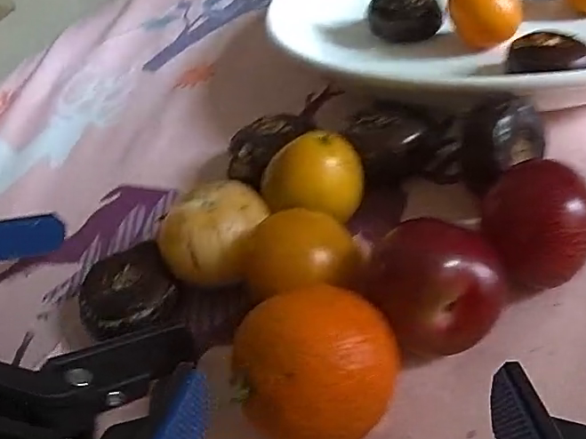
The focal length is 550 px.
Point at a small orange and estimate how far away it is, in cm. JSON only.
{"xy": [484, 11], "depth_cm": 24.3}
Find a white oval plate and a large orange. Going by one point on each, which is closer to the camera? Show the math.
White oval plate: pixel (316, 19), depth ≈ 31.6 cm
Large orange: pixel (316, 359), depth ≈ 12.8 cm
Comparison: 12.8 < 31.6
Closer: large orange
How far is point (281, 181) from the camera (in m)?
0.193
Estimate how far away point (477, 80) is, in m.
0.192
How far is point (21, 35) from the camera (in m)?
1.146
